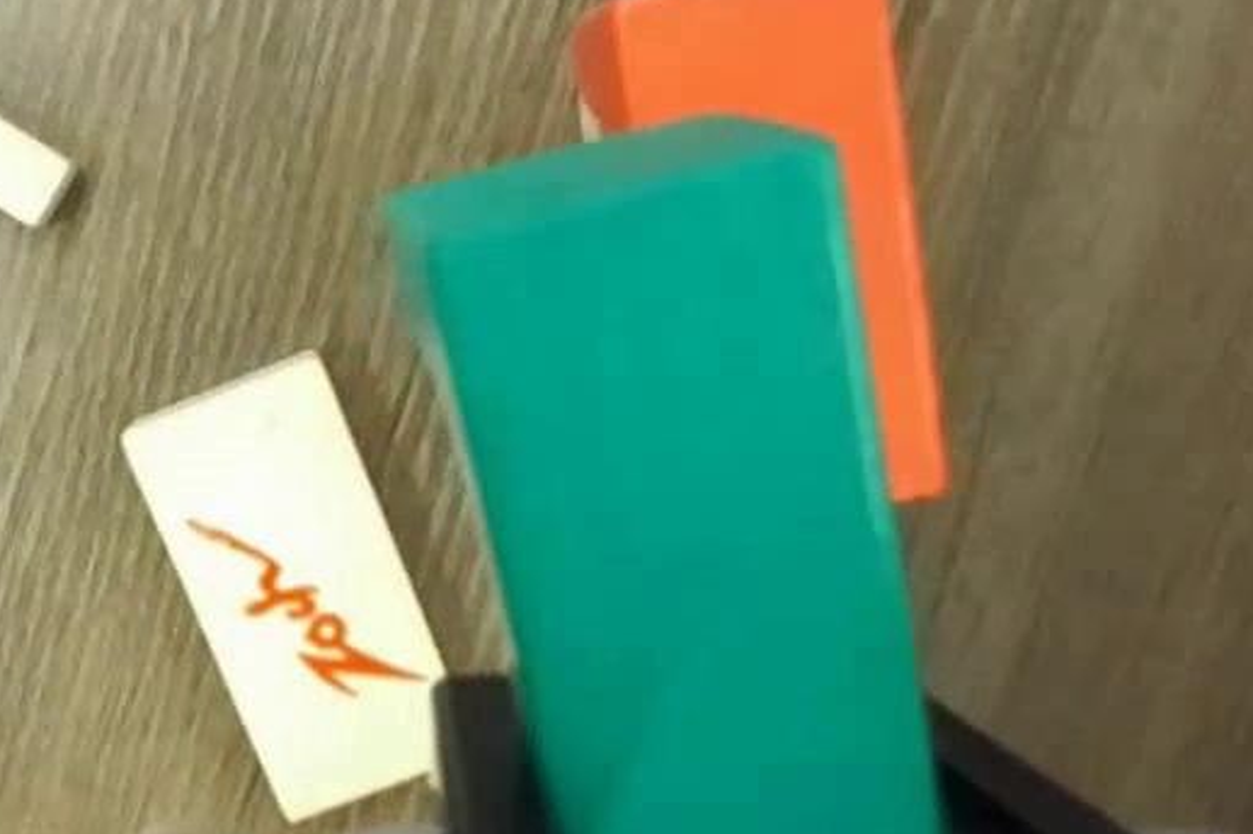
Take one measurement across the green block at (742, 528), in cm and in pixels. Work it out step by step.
Real span: about 3.0 cm
Edges: (500, 589), (885, 493)
Apparent span = sqrt((885 - 500)^2 + (589 - 493)^2) = 397 px
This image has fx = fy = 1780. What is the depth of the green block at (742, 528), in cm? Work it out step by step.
Depth = focal length * real span / apparent span = 1780 * 3.0 / 397 = 13.5 cm
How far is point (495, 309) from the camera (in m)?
0.127
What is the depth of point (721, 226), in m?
0.127
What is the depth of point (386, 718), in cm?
25.0
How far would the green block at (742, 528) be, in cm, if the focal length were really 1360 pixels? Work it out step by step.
Depth = focal length * real span / apparent span = 1360 * 3.0 / 397 = 10.3 cm
